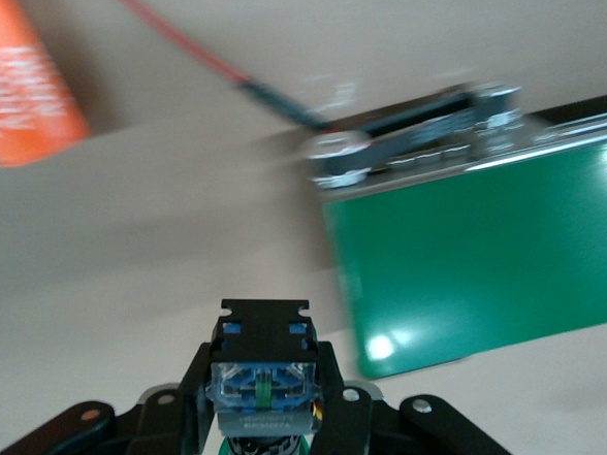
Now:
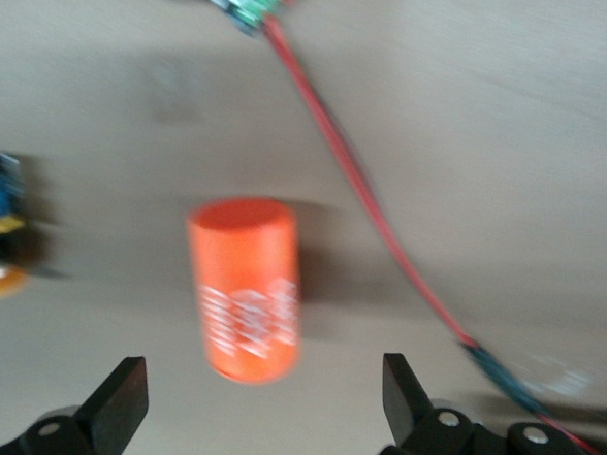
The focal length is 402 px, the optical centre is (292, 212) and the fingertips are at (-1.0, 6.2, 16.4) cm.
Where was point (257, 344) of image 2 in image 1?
[16, 116]
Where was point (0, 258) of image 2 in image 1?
out of view
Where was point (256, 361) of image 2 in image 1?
[24, 136]
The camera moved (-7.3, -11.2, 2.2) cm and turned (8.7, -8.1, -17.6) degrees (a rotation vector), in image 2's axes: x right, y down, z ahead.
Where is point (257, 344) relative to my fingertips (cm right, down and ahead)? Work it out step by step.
Match in image 1: (16, 116)
Lens distortion: small
Corrected for the turn = (16, 116) rotated by (-8.7, 8.1, 17.6) degrees = (127, 121)
Shift in y = 121 - 344 = -223 px
Pixels from centre = 121 - 212 = -91 px
Depth = (focal length · move down - pixels from centre · move ahead) / shift = (402 · (-11.2) - (-91) · 2.2) / (-223) = (-4502.4 - (-200.2)) / (-223) = -4302.2 / (-223) = 19.3 cm
Right of the camera = (x - centre x) · depth / focal length = (257 - 292) · 19.3 / 402 = -1.7 cm
Down from the camera = (y - centre y) · depth / focal length = (344 - 212) · 19.3 / 402 = 6.3 cm
From the fingertips = (right, down, depth) - fingertips = (-1.7, 6.3, 19.3) - (-1.0, 6.2, 16.4) = (-0.7, 0.1, 2.9) cm
Between the fingers? no
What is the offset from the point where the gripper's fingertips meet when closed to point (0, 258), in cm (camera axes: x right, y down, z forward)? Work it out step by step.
Match in image 1: out of view, so can't triangulate
Depth by eye ≈ 22.3 cm
Right of the camera ≈ -16.4 cm
Down from the camera ≈ 2.6 cm
From the fingertips = (right, down, depth) - fingertips = (-16.4, 2.6, 22.3) - (-1.0, 6.2, 16.4) = (-15.4, -3.6, 5.9) cm
Between the fingers? no
